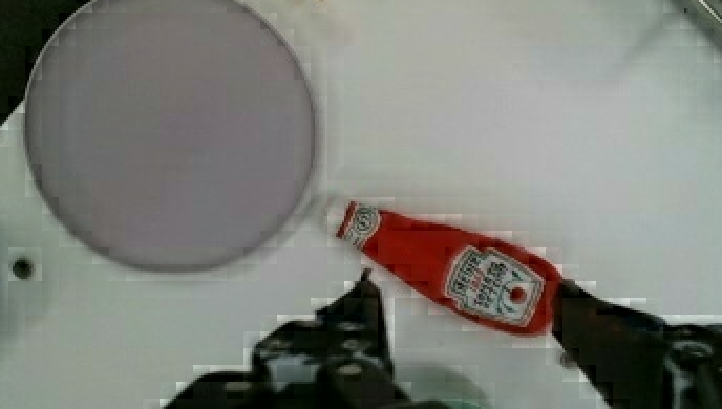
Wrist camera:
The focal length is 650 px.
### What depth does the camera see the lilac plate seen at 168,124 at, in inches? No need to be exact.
~22 inches.

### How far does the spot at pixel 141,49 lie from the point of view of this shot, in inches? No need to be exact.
~21 inches.

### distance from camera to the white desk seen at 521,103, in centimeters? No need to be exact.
~57 centimeters.

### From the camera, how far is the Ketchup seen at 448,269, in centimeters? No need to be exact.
~53 centimeters.

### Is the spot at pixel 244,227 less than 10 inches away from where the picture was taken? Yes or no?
No.

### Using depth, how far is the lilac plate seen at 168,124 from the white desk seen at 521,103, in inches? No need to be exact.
~12 inches.

